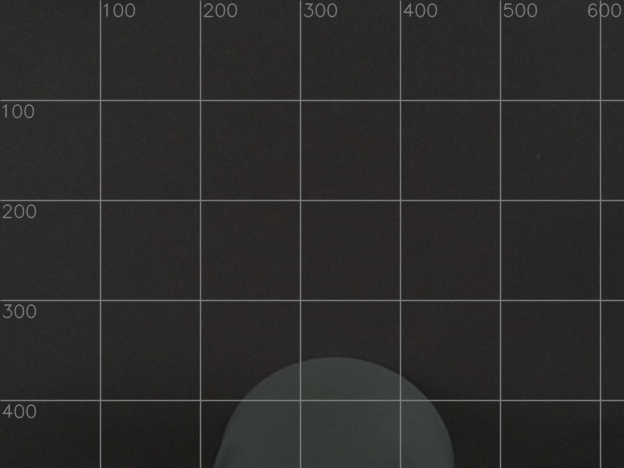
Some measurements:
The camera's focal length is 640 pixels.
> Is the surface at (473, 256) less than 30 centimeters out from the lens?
yes
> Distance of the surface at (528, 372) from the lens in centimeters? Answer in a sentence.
Along the camera's viewing axis, the surface at (528, 372) is 19.5 centimeters out.
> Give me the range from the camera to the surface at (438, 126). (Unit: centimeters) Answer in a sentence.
From the lens, the surface at (438, 126) is about 19.0 centimeters away.
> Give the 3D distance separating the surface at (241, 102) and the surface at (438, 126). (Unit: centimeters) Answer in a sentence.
distance from the surface at (241, 102) to the surface at (438, 126) is roughly 5.9 centimeters
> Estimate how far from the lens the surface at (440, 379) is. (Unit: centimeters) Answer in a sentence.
From the look of it, the surface at (440, 379) is 19.8 centimeters from the camera.
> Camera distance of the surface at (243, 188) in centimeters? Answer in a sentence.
The surface at (243, 188) has a depth from the camera of 19.6 centimeters.
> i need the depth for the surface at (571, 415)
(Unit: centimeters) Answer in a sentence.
The distance between the lens and the surface at (571, 415) is 19.6 centimeters.
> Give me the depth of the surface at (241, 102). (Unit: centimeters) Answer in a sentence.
From the look of it, the surface at (241, 102) is 19.4 centimeters from the camera.
